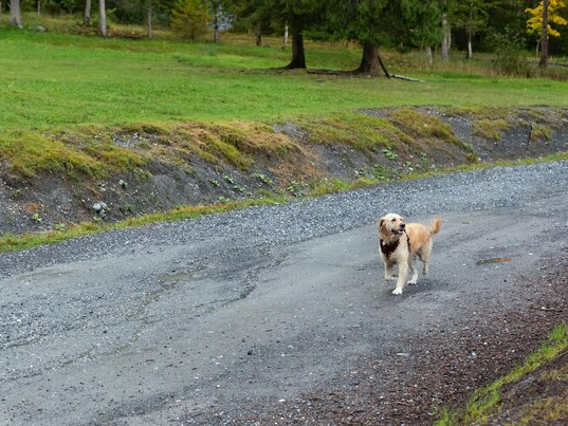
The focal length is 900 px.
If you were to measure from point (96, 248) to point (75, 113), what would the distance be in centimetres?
951

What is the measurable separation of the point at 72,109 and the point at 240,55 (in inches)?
1316

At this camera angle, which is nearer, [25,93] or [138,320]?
[138,320]

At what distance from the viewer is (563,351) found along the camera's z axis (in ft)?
28.1

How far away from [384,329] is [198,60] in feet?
127

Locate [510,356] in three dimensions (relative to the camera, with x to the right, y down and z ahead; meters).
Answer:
(2.32, 1.47, 9.26)

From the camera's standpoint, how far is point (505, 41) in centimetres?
6474

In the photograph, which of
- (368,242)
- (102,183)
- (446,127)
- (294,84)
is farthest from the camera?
(294,84)

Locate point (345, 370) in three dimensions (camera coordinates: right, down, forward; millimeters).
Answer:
(604, 1553, 8906)

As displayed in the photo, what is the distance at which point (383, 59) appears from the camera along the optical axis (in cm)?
5953

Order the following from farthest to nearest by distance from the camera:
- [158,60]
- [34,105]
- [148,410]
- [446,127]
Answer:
[158,60] > [446,127] > [34,105] > [148,410]

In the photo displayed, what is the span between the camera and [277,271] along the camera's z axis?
43.0 ft

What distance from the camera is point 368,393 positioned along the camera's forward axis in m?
8.29

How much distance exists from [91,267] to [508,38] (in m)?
58.7

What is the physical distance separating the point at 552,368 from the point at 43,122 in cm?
1647

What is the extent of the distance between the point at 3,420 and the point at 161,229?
889 centimetres

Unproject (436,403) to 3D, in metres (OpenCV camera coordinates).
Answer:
(1.37, 1.71, 8.10)

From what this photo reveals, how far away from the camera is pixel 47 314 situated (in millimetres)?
10947

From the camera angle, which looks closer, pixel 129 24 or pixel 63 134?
pixel 63 134

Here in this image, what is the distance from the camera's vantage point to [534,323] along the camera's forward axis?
10.3m

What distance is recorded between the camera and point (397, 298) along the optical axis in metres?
11.3

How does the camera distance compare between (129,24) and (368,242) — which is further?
(129,24)

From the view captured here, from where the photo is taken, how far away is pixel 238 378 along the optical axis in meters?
8.73
